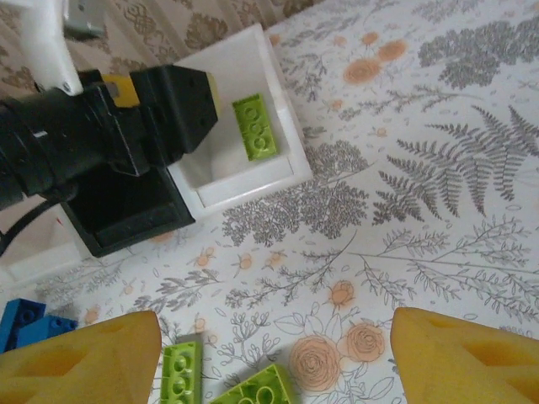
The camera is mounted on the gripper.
Operator: Which sits closer to the frame's right border: the lime green brick at (251, 115) or the blue brick at (51, 326)?
Robot: the lime green brick
Operator: If someone said the blue brick at (51, 326) is to the right of the lime green brick at (251, 115) in this photo, would they be wrong?
Robot: yes
Operator: Treated as a south-up map, would the blue brick at (51, 326) lie to the south of the lime green brick at (251, 115)?
Robot: no
